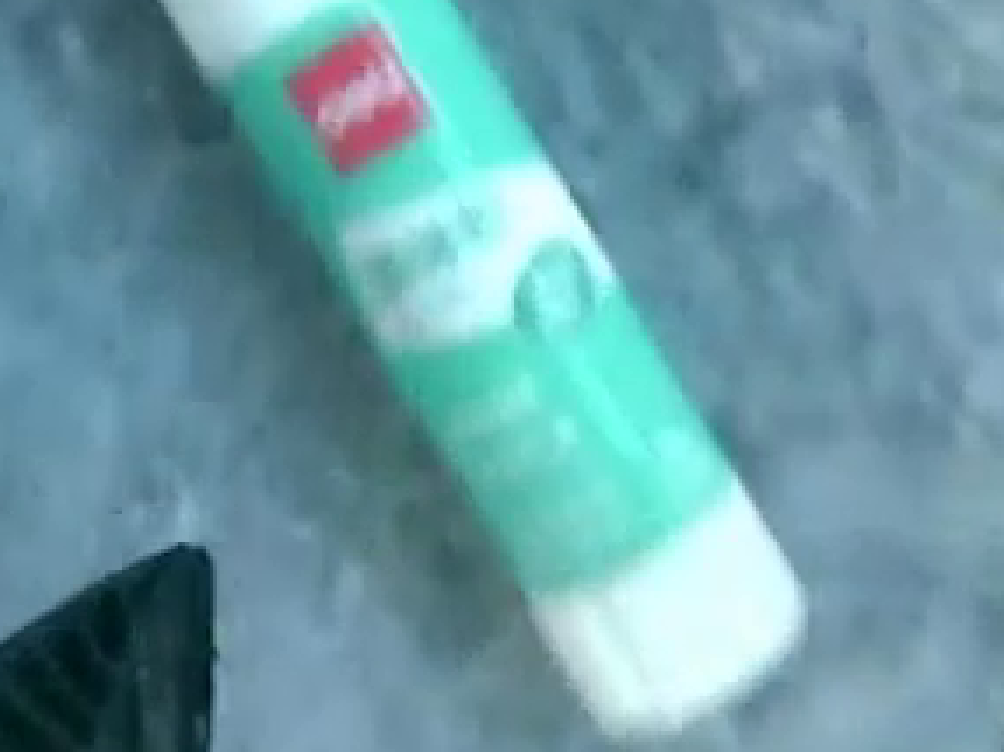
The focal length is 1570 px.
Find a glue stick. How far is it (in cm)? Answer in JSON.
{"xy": [432, 218], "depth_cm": 12.7}
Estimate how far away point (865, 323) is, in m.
0.143
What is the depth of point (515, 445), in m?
0.128
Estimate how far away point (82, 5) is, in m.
0.139
